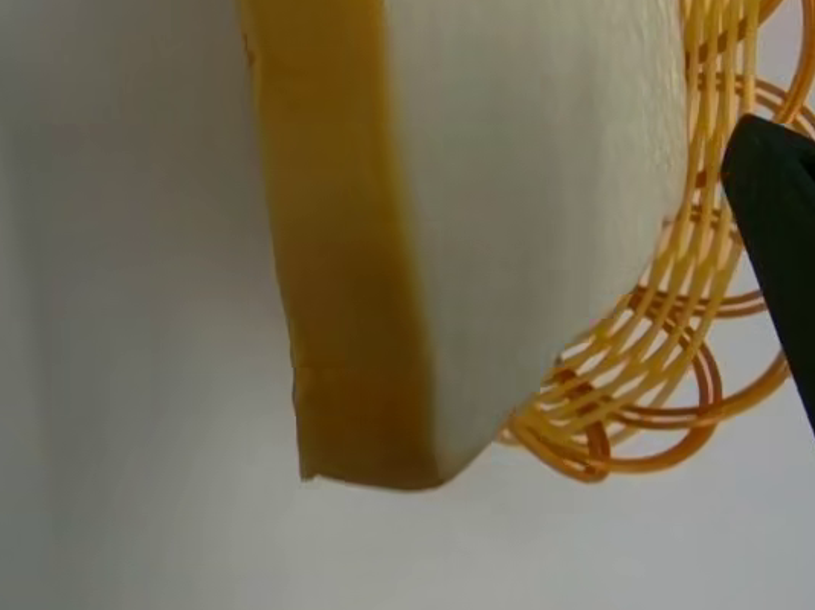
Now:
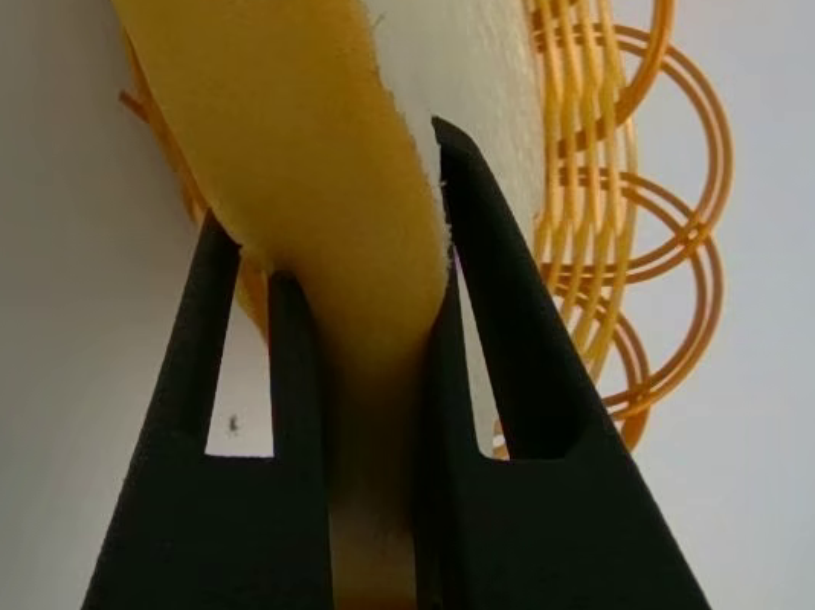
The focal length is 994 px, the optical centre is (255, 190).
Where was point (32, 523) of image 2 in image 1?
[177, 410]
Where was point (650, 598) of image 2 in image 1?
on the gripper
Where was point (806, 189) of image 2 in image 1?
out of view
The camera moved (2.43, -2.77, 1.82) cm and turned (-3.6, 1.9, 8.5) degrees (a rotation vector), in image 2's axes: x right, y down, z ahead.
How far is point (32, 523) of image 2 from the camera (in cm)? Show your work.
Same point in image 1: (177, 410)
Lens distortion: small
Corrected for the turn = (177, 410) rotated by (3.6, -1.9, -8.5) degrees = (174, 357)
Shift in y = 357 - 523 = -166 px
Pixels from centre = 357 - 190 = 167 px
Depth = (focal length * move down - pixels from centre * move ahead) / shift = (994 * (-2.77) - 167 * 1.82) / (-166) = (-2753.38 - 303.94) / (-166) = -3057.32 / (-166) = 18.4 cm
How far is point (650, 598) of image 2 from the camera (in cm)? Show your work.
Same point in image 1: it moves with the camera, so can't triangulate
Estimated depth: about 7.1 cm
